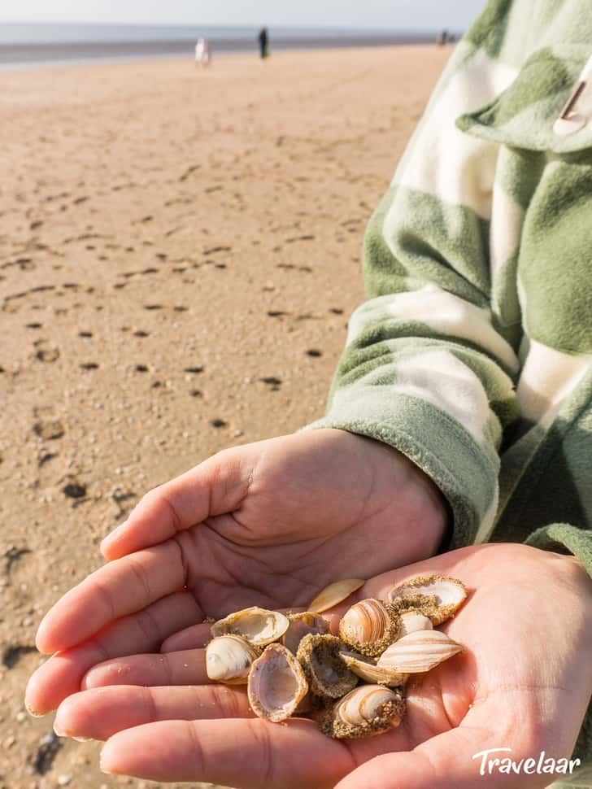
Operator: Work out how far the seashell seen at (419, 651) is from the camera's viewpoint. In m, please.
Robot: 0.440
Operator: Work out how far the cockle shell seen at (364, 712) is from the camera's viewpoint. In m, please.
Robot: 0.416
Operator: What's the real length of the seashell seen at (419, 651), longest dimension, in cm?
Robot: 3.7
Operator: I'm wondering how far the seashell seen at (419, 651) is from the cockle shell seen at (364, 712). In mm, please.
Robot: 40
